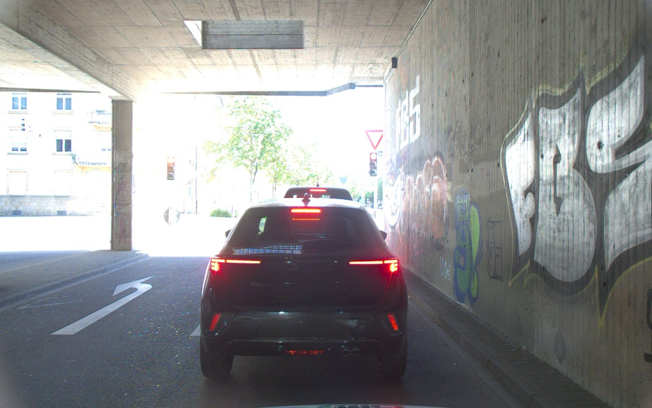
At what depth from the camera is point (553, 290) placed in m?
5.07

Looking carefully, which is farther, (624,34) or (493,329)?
(493,329)

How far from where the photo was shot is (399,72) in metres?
13.5

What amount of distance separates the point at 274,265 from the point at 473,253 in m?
3.90

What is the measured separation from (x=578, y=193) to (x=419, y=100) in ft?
22.0

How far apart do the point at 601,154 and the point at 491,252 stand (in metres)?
2.67

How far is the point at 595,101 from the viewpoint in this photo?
14.0 ft

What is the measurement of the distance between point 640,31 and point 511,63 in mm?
2336

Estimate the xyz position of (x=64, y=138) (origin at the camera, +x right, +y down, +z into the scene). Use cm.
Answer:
(-2299, -510, 4712)

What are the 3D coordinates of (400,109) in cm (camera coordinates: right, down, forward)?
(168, -209, 1322)

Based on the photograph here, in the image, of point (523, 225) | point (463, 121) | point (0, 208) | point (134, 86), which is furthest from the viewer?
point (134, 86)

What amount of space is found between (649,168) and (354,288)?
2228mm

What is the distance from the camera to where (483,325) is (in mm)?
6502

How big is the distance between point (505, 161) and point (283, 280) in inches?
124

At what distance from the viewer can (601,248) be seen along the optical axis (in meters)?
4.21

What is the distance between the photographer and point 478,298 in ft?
23.5

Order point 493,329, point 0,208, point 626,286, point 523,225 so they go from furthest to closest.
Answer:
point 0,208
point 493,329
point 523,225
point 626,286

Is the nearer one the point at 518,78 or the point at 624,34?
the point at 624,34

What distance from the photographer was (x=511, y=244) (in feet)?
19.8

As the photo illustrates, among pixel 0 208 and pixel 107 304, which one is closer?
pixel 107 304

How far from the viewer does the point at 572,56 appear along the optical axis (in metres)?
4.68

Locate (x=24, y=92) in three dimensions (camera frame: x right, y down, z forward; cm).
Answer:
(-957, -323, 1714)

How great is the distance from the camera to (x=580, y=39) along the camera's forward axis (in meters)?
4.54
